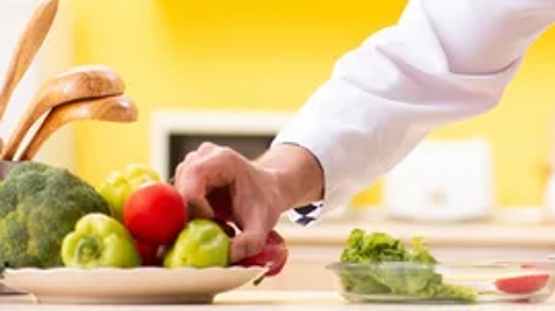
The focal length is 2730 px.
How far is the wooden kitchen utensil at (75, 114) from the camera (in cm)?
302.2
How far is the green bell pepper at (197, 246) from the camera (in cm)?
268.8
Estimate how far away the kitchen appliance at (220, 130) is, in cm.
708.0
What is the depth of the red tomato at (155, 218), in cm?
268.9
